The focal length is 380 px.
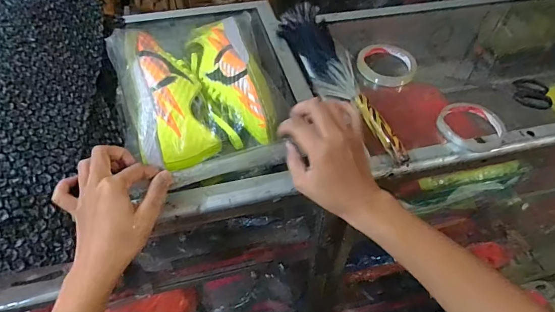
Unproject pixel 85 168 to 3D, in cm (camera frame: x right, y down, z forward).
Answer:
(-19.2, 1.2, 37.7)

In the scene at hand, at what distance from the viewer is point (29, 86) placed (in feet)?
1.557

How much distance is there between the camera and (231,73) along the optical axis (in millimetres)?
467

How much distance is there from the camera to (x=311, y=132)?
14.71 inches

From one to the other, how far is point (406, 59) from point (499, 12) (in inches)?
86.86

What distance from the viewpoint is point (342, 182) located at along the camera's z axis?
37.3 centimetres

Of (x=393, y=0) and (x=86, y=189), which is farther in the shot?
(x=393, y=0)

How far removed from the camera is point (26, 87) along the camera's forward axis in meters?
0.471

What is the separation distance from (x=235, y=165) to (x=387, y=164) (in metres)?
0.200

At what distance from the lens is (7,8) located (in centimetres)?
58.4

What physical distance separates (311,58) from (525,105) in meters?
0.331

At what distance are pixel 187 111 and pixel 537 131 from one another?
1.582 ft

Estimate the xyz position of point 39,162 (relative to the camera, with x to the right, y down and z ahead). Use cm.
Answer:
(-25.5, 0.7, 40.4)

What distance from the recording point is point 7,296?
1.635 feet

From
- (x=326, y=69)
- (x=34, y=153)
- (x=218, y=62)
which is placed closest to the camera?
(x=34, y=153)

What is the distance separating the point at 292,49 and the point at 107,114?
0.305m

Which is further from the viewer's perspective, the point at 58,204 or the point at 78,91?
the point at 78,91

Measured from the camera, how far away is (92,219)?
0.355 m

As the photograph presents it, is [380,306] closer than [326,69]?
No

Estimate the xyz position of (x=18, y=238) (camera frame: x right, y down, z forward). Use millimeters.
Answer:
(-256, 81, 375)

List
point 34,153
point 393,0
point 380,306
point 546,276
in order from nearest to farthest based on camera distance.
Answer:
1. point 34,153
2. point 380,306
3. point 546,276
4. point 393,0

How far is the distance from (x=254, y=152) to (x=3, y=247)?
26.8 cm

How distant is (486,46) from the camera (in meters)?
2.422
